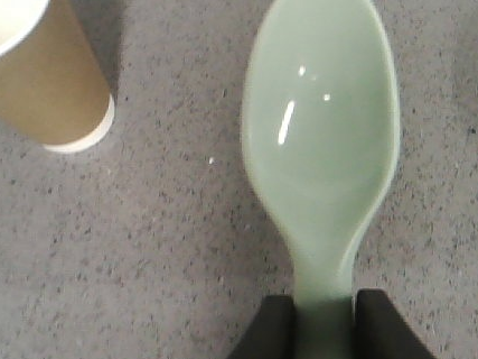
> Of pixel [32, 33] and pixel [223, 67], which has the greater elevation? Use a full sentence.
The one that's higher is pixel [32, 33].
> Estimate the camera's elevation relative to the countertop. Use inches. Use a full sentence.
The lens's height over the countertop is 13.7 inches.
